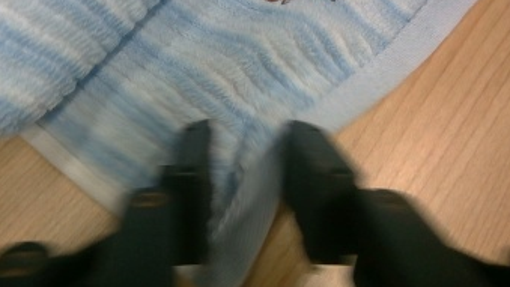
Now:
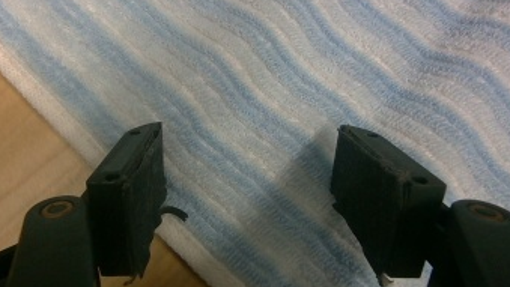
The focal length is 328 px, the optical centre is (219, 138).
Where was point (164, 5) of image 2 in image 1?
out of view
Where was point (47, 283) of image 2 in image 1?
on the gripper
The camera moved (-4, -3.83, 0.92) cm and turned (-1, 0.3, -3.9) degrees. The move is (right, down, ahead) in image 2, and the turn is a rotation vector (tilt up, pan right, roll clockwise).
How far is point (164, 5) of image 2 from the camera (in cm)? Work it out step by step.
In image 1: out of view, so can't triangulate
Depth by eye ≈ 12.4 cm
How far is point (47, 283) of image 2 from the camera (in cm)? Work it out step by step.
In image 1: it moves with the camera, so can't triangulate
Depth by eye ≈ 5.1 cm
